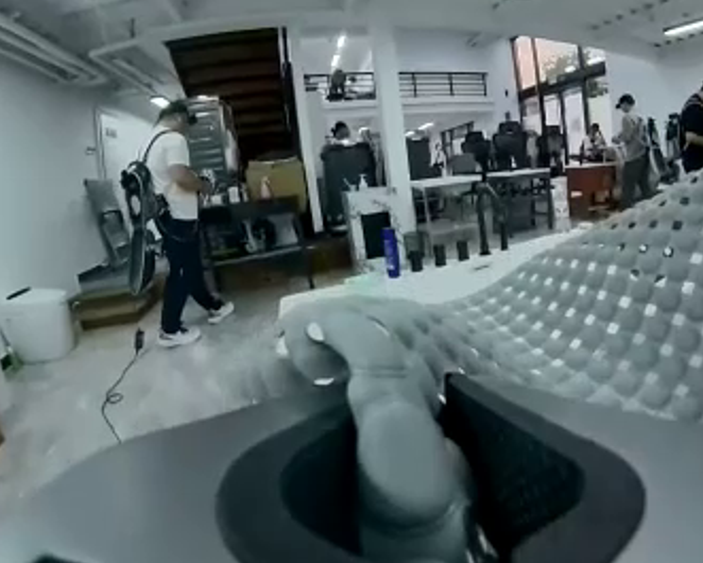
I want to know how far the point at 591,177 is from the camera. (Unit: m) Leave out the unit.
3.451
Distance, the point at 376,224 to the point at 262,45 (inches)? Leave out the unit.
98.4
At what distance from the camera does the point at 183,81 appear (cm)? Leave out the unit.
322.9
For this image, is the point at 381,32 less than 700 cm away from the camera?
yes
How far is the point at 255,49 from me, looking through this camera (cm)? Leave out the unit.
310.1
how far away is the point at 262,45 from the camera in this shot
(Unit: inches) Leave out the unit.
119.8
